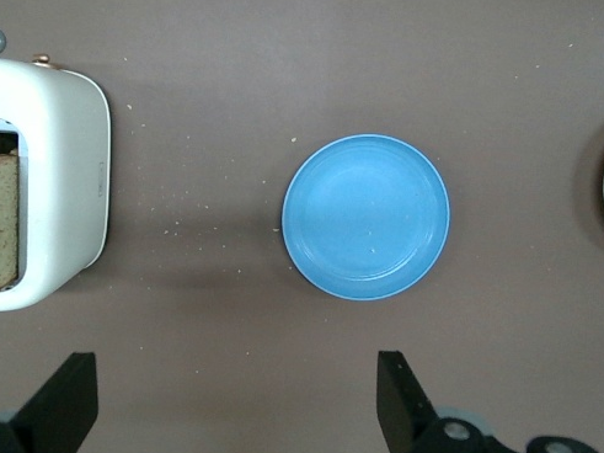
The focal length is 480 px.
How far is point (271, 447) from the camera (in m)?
0.615
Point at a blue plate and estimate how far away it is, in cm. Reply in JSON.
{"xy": [367, 207], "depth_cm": 57.5}
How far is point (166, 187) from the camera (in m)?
0.570
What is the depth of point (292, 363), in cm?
60.2
